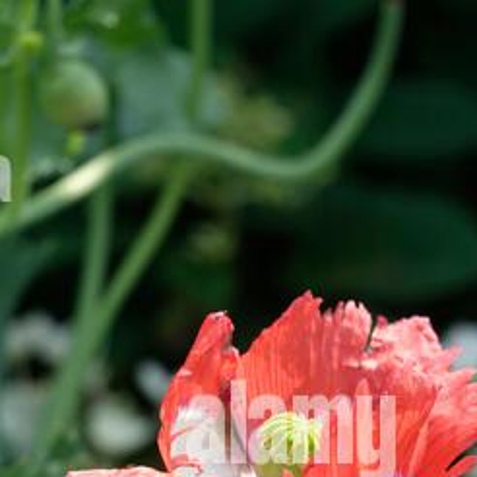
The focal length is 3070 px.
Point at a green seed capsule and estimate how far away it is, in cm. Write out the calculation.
Position in the image: (74, 95)
Opposite edges: (57, 64), (94, 125)
Apparent size = sqrt((94 - 57)^2 + (125 - 64)^2) = 71 px
Physical size ≈ 1.9 cm
Depth = focal length * physical size / apparent size = 3070 * 1.9 / 71 = 82.2 cm
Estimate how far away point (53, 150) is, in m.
0.863
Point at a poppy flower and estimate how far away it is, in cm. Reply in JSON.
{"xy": [303, 441], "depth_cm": 64.4}
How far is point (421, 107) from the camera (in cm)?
121.5
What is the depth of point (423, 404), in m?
0.640
